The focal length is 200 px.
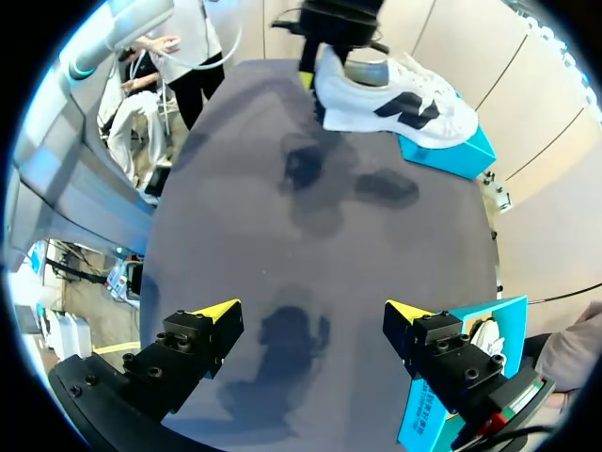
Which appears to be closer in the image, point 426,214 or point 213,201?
point 213,201

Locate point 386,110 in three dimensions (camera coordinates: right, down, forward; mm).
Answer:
(96, -160, 215)

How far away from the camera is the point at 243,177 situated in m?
0.430

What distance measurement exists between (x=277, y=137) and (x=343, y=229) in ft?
0.971

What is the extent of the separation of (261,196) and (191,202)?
176 mm

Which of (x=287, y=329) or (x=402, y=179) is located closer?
(x=287, y=329)

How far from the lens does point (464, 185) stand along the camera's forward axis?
1.634 ft

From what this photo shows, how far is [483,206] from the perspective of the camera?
48.5 centimetres

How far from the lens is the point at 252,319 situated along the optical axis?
0.339m

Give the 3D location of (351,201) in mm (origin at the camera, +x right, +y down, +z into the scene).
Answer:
(83, -69, 434)

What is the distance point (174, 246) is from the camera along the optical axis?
0.365 meters

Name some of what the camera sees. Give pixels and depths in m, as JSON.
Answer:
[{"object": "shoe", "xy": [396, 100], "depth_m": 0.197}]

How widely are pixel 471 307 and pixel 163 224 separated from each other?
2.624 ft

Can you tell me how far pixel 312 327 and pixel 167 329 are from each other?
32.1cm

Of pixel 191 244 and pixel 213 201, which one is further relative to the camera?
pixel 213 201

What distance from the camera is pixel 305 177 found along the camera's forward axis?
17.41 inches

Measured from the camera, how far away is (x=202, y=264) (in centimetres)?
36.1

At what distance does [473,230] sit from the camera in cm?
44.9
